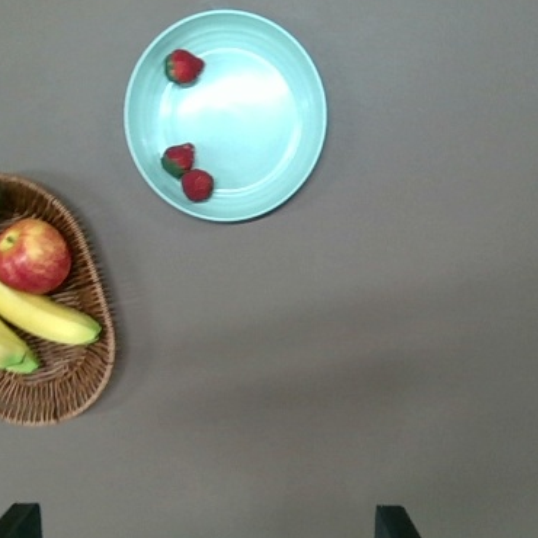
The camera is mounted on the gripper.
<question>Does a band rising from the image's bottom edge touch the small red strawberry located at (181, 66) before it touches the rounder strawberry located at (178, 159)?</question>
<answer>no</answer>
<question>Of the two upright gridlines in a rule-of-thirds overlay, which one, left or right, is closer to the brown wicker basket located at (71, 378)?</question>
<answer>left</answer>
